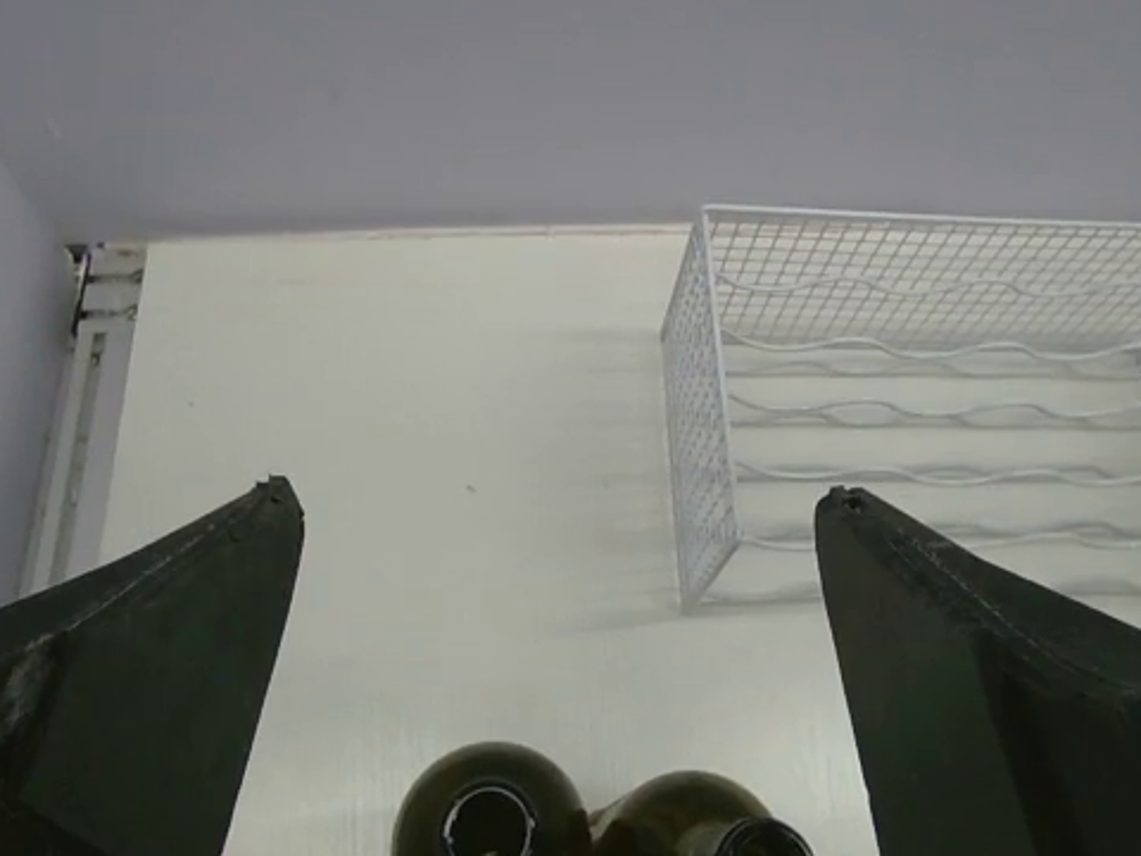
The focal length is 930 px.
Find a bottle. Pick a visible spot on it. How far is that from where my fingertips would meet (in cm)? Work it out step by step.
Where the fingertips would meet: pixel (560, 509), depth: about 14.9 cm
Bottle: pixel (490, 831), depth: about 24.7 cm
Ahead = object depth - fingertip depth = 24.7 - 14.9 = 9.8 cm
Right of the fingertips: about -2.3 cm
Down from the fingertips: about 9.8 cm
Straight-line distance = sqrt(ahead^2 + right^2 + down^2) = sqrt(9.8^2 + (-2.3)^2 + 9.8^2) = 14.0 cm
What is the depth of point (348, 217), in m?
0.678
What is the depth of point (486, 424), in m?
0.623
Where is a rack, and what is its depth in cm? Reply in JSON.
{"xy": [1113, 405], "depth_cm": 67.6}
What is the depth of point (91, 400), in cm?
62.5
